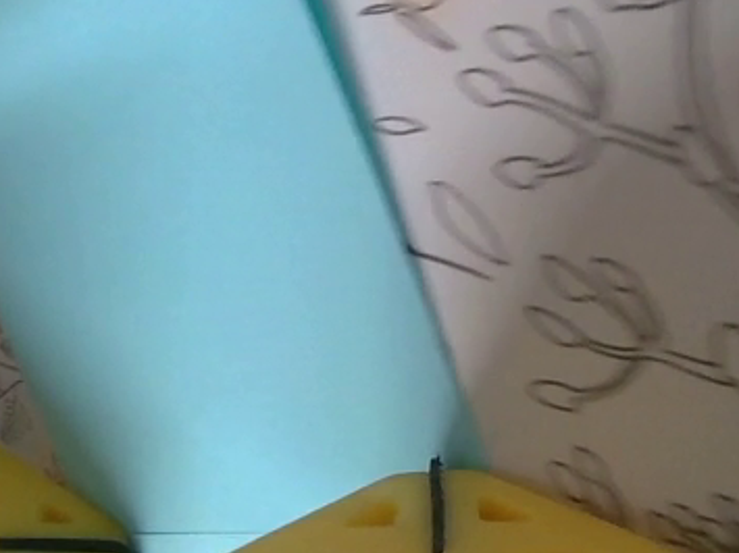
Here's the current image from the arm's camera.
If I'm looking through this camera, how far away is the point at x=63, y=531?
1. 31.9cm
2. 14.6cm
2. 14.6cm
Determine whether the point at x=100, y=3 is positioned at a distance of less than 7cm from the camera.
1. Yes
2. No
2. No
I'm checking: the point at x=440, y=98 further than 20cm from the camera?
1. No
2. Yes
1. No
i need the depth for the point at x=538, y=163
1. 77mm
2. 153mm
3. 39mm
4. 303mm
1. 77mm
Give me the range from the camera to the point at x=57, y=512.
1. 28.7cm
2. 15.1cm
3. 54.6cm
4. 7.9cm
2. 15.1cm
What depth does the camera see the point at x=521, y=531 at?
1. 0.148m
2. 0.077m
2. 0.077m
